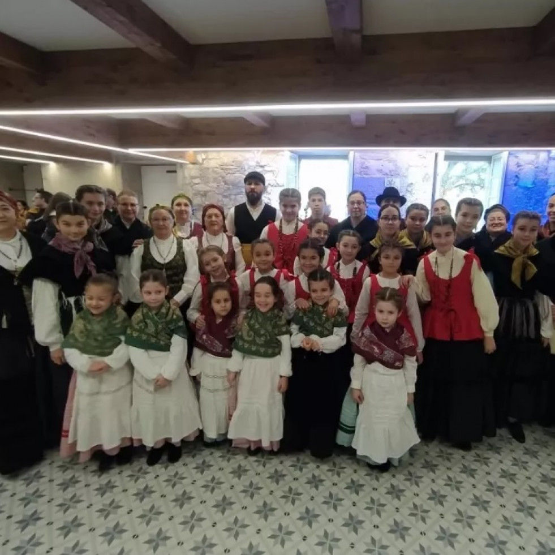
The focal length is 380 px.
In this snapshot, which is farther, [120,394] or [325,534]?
[120,394]

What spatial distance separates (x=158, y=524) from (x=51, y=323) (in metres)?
1.11

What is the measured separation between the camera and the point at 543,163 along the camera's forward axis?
5520mm

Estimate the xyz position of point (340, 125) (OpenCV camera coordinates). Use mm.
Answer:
(772, -1871, 4699)

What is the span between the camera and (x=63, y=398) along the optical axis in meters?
2.15

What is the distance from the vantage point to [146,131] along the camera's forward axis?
16.4 feet

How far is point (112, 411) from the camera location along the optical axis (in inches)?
79.0

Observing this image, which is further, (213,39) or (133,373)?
(213,39)

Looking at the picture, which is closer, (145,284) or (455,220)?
(145,284)

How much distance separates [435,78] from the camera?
2352 mm

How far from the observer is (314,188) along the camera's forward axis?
3.39m

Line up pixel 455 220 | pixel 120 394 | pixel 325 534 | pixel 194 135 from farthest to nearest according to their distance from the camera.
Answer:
pixel 194 135, pixel 455 220, pixel 120 394, pixel 325 534

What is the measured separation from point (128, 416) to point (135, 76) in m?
2.28

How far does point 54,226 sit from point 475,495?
2730 mm

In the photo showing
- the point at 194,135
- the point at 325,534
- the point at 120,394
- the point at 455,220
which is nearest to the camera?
the point at 325,534

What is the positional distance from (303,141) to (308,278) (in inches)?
124

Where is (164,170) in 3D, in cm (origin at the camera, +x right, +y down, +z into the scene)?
(-222, -211, 749)

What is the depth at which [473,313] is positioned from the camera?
2.14 meters

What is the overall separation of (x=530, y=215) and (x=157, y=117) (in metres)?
3.71

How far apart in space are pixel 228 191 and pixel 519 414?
198 inches

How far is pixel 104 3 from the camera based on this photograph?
1702 mm

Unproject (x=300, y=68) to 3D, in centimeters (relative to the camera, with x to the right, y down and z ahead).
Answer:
(15, -137, 250)

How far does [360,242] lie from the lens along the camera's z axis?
7.83 ft
